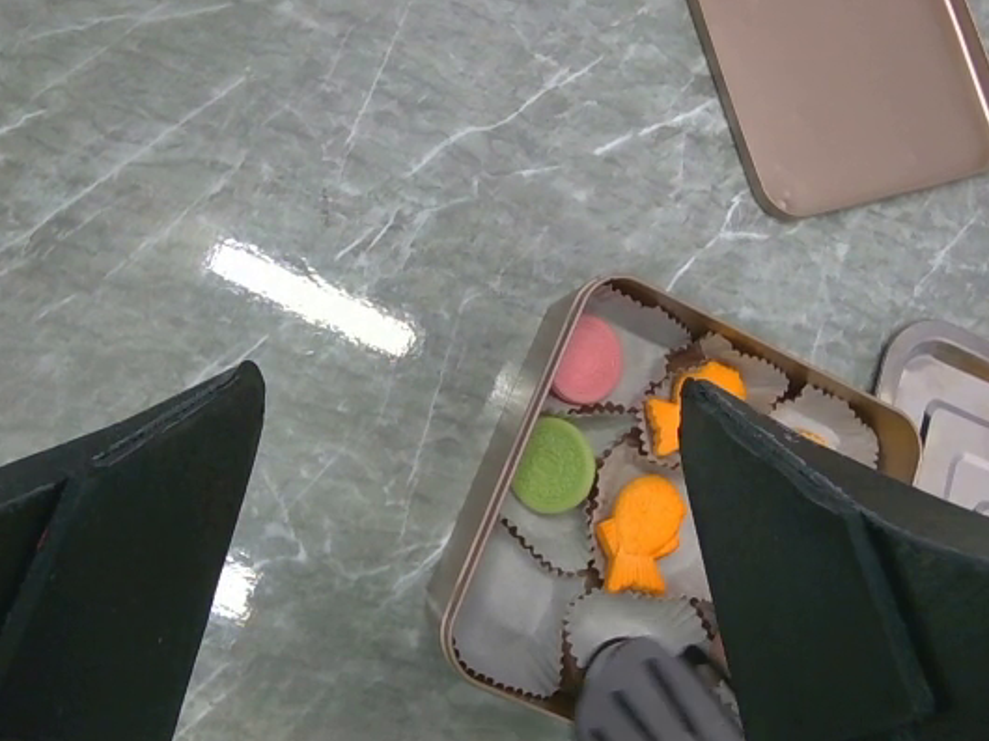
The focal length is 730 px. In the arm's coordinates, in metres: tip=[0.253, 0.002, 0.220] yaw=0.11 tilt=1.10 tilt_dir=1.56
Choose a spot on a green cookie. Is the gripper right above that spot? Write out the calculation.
Green cookie: pixel (557, 475)
Going straight down, the gripper lands at: (382, 426)
Error right in the picture ≈ 0.078 m
Error up in the picture ≈ -0.021 m
Picture right, in the arm's axes = (cos(yaw), sin(yaw)) = (cos(0.11), sin(0.11)) = (0.994, 0.110)
Picture up, in the arm's axes = (-sin(yaw), cos(yaw)) = (-0.110, 0.994)
Move = error right · picture right + error up · picture up = 0.078 · (0.994, 0.110) + (-0.021) · (-0.110, 0.994) = (0.080, -0.012) m
Target = tip + move = (0.253, 0.002) + (0.080, -0.012) = (0.333, -0.010) m
Distance to move = √(0.080² + (-0.012)²) = 0.081 m
Lined up (within 0.02 m)? 0.081 ≥ 0.02, so no
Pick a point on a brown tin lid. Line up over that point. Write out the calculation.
Brown tin lid: pixel (838, 32)
Going straight down, the gripper lands at: (382, 426)
Error right in the picture ≈ 0.265 m
Error up in the picture ≈ 0.243 m
Picture right, in the arm's axes = (cos(yaw), sin(yaw)) = (cos(0.11), sin(0.11)) = (0.994, 0.110)
Picture up, in the arm's axes = (-sin(yaw), cos(yaw)) = (-0.110, 0.994)
Move = error right · picture right + error up · picture up = 0.265 · (0.994, 0.110) + 0.243 · (-0.110, 0.994) = (0.237, 0.271) m
Target = tip + move = (0.253, 0.002) + (0.237, 0.271) = (0.490, 0.273) m
Distance to move = √(0.237² + 0.271²) = 0.360 m
Lined up to begin with (within 0.02 m)? 0.360 ≥ 0.02, so no
